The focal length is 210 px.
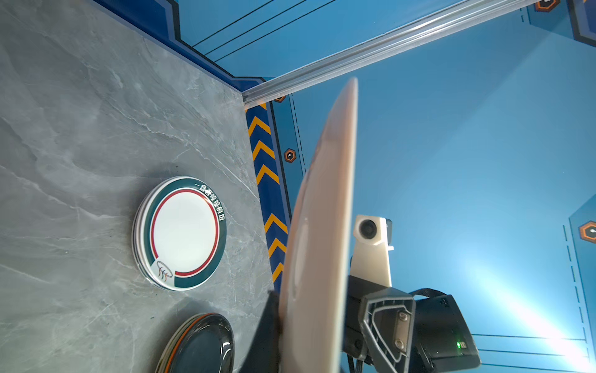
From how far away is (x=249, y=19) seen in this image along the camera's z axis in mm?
437

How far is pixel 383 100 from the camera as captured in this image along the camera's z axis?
1.991ft

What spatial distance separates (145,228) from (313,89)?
58.4cm

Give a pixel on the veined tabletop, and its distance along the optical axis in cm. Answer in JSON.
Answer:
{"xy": [80, 129], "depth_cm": 27.7}

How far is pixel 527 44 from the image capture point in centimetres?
49.4

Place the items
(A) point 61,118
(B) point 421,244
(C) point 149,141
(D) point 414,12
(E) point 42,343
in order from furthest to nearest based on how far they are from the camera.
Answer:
1. (B) point 421,244
2. (D) point 414,12
3. (C) point 149,141
4. (A) point 61,118
5. (E) point 42,343

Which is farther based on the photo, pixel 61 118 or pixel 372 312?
pixel 61 118

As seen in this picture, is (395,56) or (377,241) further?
(395,56)

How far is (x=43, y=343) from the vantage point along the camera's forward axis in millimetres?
219

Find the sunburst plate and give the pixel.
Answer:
(322, 226)

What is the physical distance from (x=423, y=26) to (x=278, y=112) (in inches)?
17.78

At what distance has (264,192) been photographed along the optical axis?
0.75 meters

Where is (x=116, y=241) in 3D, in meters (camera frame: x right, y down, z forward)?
(-0.246, 0.077, 0.294)

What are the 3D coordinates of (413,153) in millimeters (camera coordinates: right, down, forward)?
(346, -79, 587)

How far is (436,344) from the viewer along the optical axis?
224 millimetres

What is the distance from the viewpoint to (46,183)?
0.786ft

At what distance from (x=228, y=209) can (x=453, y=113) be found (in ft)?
2.08

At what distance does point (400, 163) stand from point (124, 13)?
686 millimetres

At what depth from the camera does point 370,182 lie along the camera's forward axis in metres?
0.63
